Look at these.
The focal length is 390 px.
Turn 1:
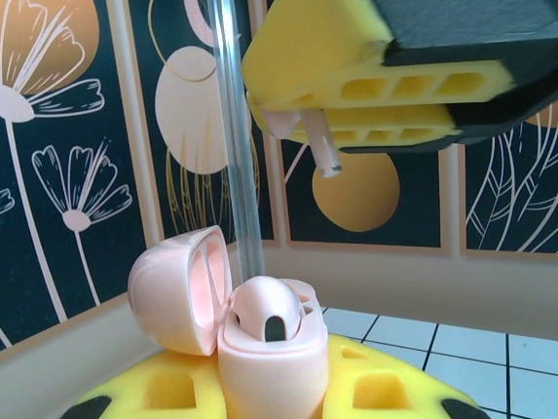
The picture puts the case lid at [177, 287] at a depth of 6.8 cm.
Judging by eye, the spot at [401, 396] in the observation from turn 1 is 6.7 cm from the camera.
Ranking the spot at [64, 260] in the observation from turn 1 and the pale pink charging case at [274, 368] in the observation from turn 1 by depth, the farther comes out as the spot at [64, 260] in the observation from turn 1.
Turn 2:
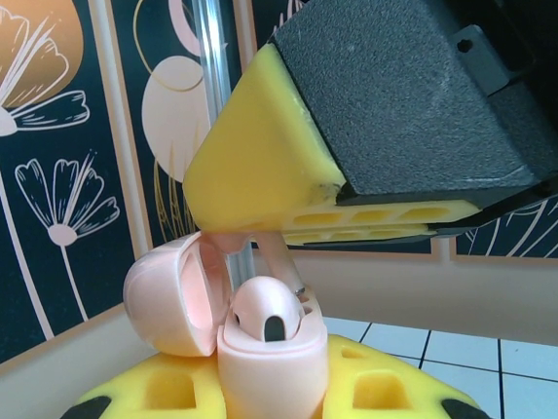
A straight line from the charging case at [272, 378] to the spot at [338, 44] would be 6.3 cm long.
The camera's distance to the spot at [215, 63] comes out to 80.8 cm.
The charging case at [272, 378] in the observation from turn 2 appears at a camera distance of 7.1 cm.
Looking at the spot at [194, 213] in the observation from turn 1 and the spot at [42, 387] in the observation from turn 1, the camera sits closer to the spot at [42, 387] in the observation from turn 1.
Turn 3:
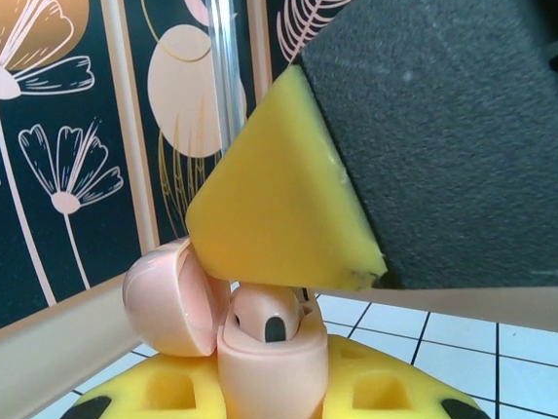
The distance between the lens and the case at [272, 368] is 6.1 cm.
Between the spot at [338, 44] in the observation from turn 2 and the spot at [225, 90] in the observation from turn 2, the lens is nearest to the spot at [338, 44] in the observation from turn 2.
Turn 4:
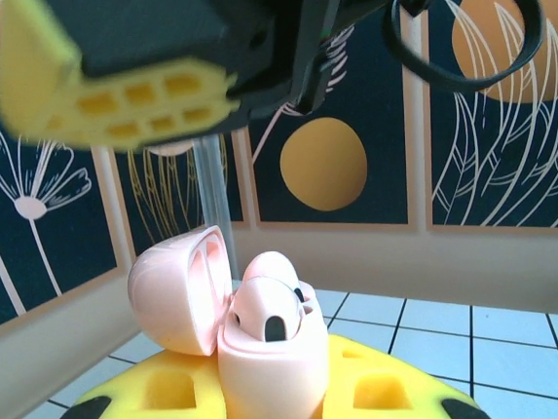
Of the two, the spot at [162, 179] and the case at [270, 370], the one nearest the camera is the case at [270, 370].
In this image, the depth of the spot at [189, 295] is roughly 7.0 cm.
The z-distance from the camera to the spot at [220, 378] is 6.8 cm.
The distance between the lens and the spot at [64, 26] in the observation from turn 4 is 8.8 cm.
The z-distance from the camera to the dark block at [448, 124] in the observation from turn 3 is 5.1 cm.
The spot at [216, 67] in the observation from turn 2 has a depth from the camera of 80.9 cm.
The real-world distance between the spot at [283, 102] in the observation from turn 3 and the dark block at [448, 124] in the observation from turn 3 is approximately 2.2 cm.
